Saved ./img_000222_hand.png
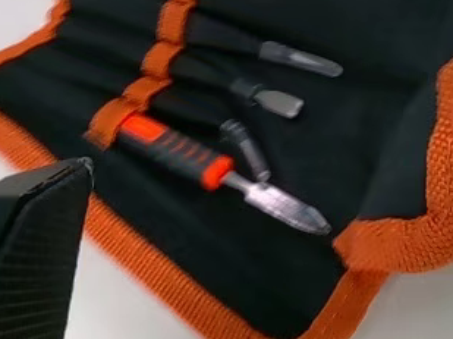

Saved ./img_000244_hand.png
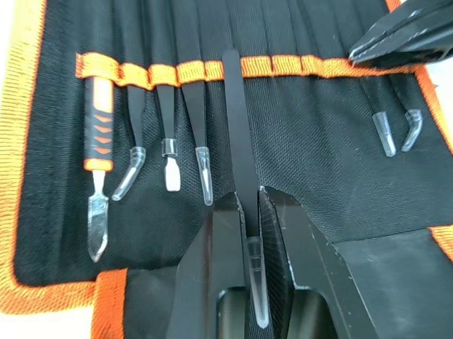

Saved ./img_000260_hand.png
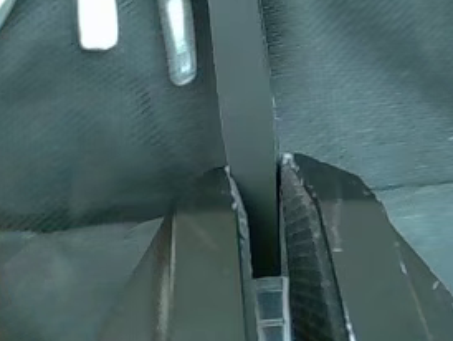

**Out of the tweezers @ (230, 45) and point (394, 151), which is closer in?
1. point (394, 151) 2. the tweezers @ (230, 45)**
2

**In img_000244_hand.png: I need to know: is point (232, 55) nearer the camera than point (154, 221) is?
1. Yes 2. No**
2

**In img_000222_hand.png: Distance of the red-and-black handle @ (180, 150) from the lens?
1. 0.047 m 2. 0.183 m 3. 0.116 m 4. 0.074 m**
2

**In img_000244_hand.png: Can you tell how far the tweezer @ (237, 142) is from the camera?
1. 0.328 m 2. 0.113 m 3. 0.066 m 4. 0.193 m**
2

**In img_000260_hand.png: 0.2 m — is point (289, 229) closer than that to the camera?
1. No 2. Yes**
2

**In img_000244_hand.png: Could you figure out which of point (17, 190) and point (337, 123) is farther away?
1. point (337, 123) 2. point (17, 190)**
1

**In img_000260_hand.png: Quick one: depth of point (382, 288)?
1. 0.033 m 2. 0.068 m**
2

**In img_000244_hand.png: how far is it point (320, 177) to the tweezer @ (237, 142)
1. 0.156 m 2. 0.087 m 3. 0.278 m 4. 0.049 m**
4

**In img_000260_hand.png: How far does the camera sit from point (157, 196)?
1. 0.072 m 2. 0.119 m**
2

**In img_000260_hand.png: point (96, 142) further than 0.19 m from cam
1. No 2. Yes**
1

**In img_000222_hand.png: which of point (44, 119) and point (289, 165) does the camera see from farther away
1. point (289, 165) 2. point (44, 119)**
2

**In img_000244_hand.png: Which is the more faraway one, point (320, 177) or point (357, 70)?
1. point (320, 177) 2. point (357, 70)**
2

